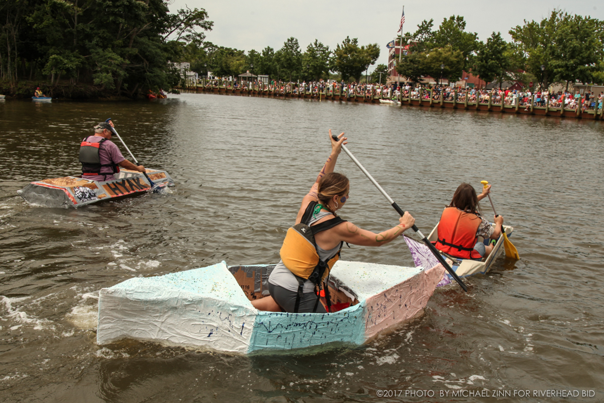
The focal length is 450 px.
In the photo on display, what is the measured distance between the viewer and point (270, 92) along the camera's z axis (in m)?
73.4

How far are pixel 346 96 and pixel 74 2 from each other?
36.5 metres

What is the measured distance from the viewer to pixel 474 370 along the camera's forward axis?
4.72 m

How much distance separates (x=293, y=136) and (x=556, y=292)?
17006 mm

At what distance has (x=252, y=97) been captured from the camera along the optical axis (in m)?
69.6

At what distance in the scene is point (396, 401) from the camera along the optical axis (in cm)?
416

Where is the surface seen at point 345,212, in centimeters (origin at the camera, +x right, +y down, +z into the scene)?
(100, 25, 1011)

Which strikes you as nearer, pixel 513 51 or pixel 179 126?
pixel 179 126

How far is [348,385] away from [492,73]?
69.2m

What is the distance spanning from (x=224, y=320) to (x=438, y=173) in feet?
38.5

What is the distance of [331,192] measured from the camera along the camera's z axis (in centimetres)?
417

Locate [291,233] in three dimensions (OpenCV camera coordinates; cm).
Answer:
(-10, 31, 435)

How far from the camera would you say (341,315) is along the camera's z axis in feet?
15.0

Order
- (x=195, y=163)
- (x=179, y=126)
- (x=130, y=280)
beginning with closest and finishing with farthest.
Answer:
(x=130, y=280) → (x=195, y=163) → (x=179, y=126)

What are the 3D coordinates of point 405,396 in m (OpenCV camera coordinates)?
(0.98, 1.86, 4.23)

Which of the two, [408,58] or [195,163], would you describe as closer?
[195,163]

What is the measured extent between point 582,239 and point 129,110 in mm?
29119

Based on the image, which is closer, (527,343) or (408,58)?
(527,343)

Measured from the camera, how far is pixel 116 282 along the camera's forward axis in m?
6.01

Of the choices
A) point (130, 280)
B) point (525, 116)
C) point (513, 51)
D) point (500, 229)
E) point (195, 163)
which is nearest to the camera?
point (130, 280)

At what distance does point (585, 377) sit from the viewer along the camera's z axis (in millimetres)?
4676

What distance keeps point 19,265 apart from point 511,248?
7.74m

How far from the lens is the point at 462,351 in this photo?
5.04 metres
